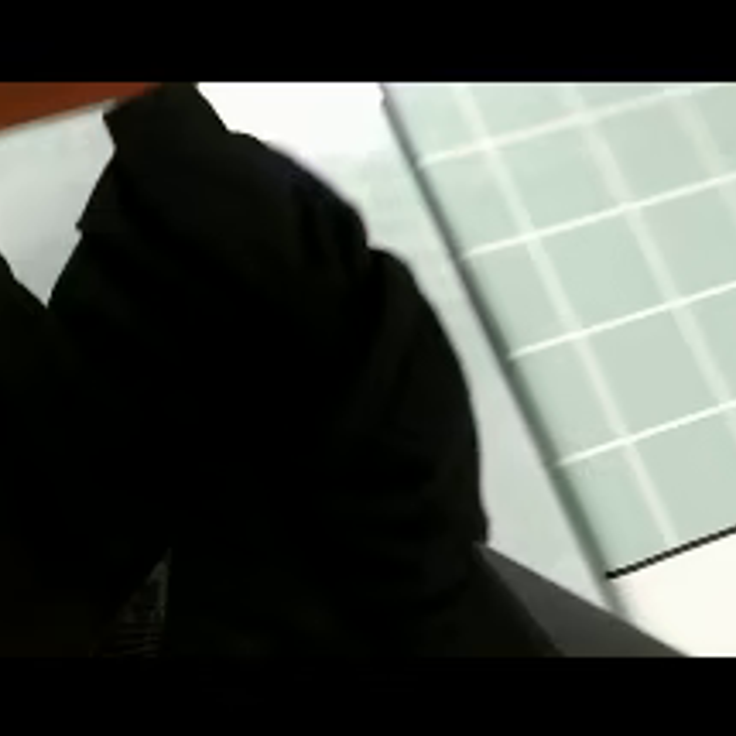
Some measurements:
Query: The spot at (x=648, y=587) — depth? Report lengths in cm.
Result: 33.9
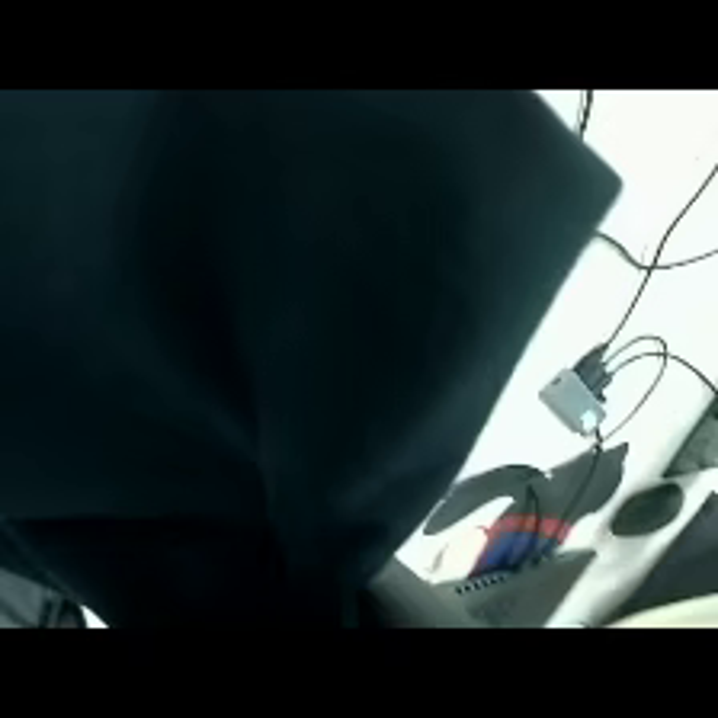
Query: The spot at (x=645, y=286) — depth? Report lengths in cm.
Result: 67.2
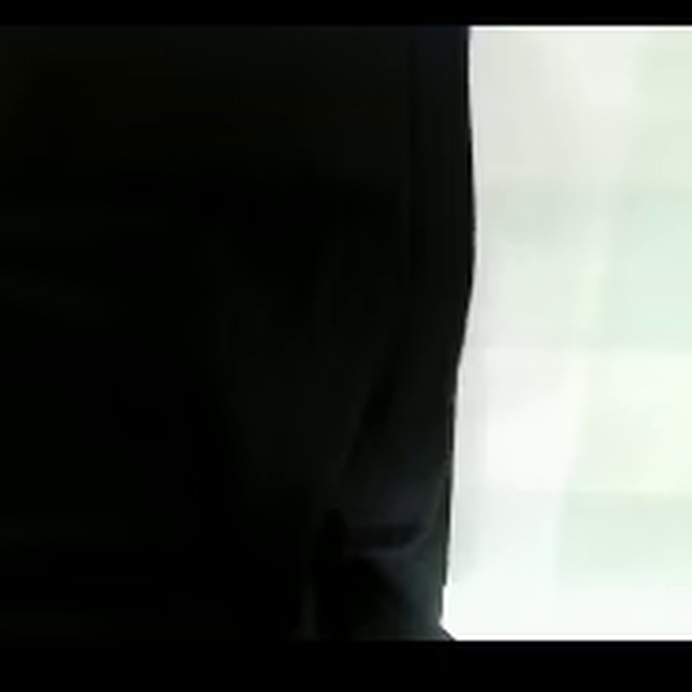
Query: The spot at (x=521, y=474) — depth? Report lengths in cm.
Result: 23.3
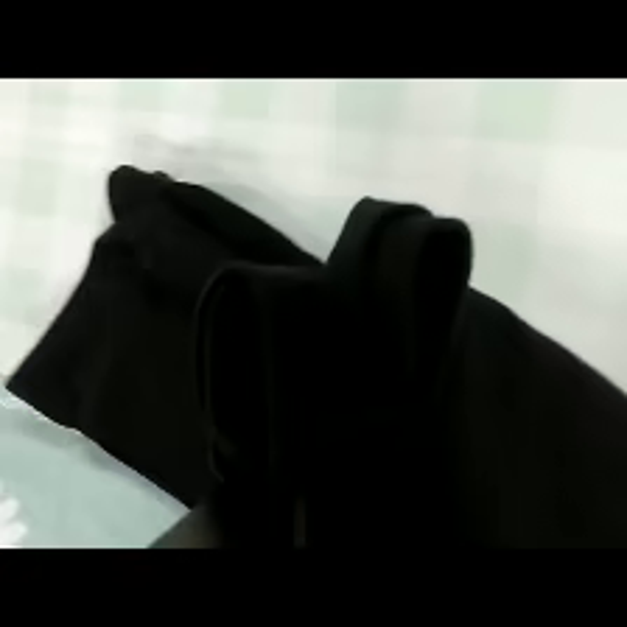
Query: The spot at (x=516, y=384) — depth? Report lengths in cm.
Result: 30.8
